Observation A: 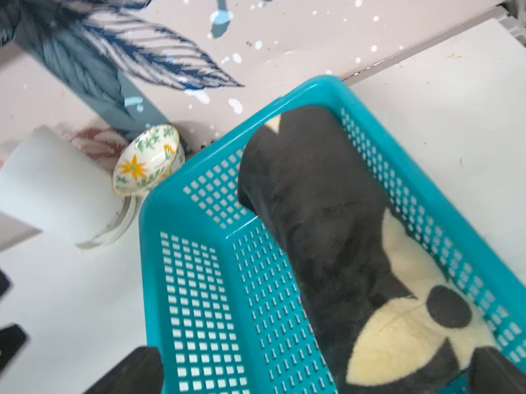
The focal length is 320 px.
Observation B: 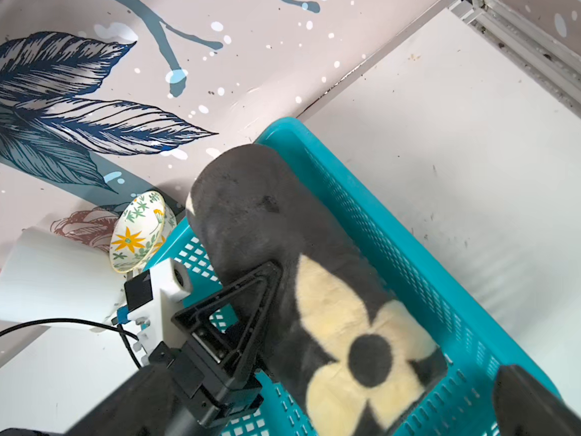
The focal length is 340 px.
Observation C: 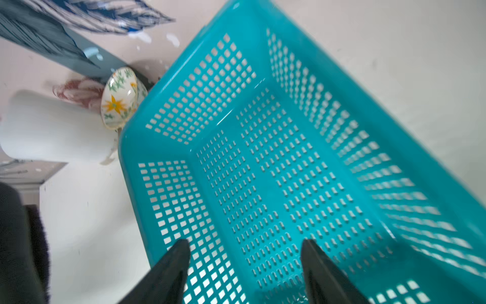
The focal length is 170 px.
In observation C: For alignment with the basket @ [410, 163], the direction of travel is right.
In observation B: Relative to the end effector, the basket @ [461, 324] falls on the right.
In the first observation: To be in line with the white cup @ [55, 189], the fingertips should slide three hundred twenty-one millimetres to the left.
